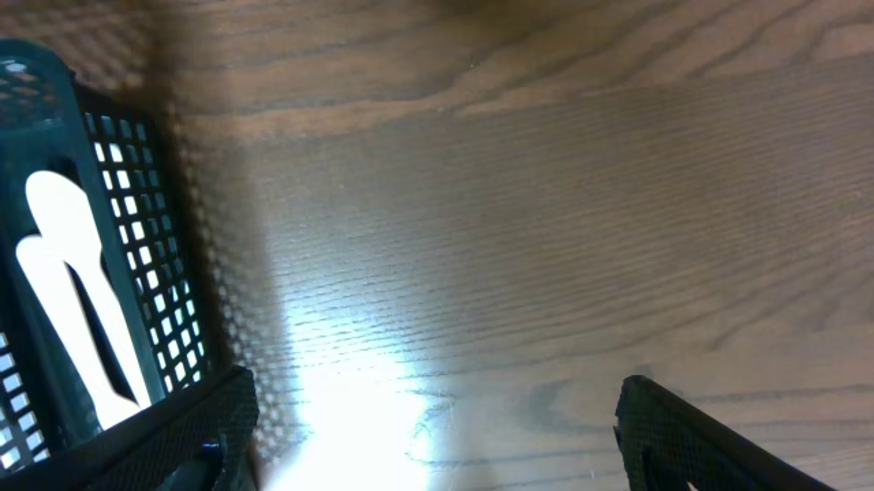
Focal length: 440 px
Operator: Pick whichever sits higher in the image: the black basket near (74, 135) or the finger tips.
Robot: In the image, the black basket near (74, 135) appears higher than the finger tips.
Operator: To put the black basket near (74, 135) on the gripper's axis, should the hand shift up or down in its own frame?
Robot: It's up.
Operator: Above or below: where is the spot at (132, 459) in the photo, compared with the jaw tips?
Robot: In the photo, the spot at (132, 459) is below the jaw tips.
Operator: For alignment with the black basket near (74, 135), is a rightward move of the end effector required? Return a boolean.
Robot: false
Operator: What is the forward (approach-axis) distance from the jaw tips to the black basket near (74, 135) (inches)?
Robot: About 4.0 in, forward only.
